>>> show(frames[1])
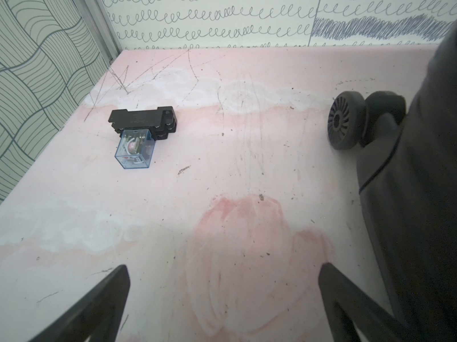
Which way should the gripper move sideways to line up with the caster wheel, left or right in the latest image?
Right.

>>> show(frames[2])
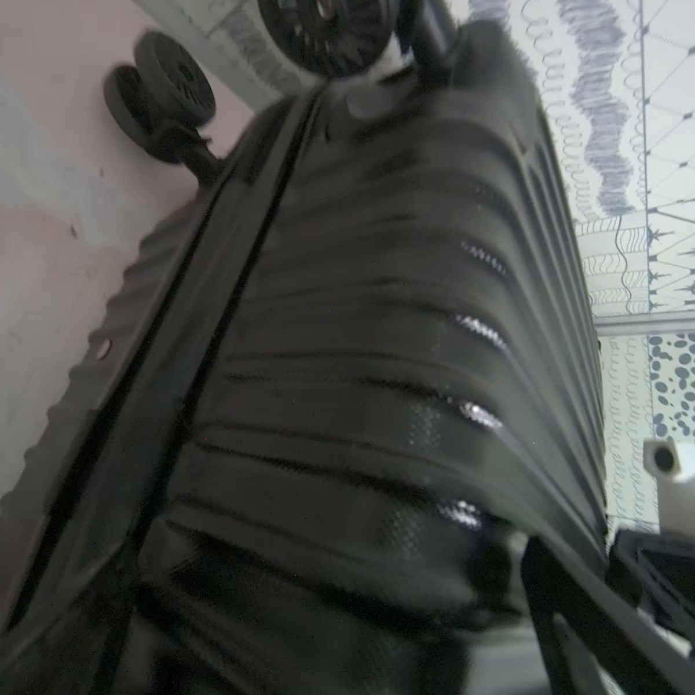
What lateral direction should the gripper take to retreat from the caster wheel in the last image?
Right.

